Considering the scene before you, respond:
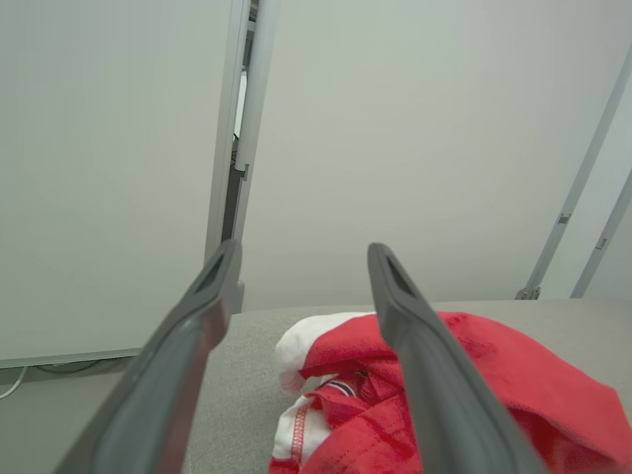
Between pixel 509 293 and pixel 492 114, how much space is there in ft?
2.28

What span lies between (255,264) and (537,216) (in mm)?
967

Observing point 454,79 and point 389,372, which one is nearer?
point 389,372

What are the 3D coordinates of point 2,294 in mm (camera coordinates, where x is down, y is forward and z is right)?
(102, 529, -551)

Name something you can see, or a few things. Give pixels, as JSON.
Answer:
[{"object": "clothing", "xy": [535, 384]}]

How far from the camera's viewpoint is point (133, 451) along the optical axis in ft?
0.16

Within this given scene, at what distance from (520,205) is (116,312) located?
115.1 cm

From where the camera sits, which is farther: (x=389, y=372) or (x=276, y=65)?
(x=276, y=65)

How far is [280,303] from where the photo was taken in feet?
2.60

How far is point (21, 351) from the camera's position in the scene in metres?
0.58

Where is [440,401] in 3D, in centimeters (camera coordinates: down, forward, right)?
(3.2, 6.3, 2.4)

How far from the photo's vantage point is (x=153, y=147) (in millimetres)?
547

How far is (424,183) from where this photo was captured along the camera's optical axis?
0.83m

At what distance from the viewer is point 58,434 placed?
1.794 feet

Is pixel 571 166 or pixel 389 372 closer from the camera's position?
pixel 389 372

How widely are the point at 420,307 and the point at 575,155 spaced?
1299 mm

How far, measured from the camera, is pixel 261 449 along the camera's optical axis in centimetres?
25.0

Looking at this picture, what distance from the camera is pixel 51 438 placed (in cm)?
53.8
